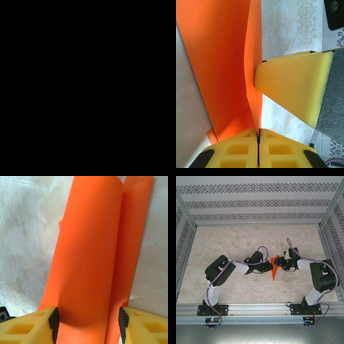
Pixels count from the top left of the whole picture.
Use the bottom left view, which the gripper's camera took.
### The distance from the gripper fingertips to the curved paper at (92, 253) is what? Roughly is fine. Reply in plain English.
The gap between the jaw tips and the curved paper at (92, 253) is about 4 cm.

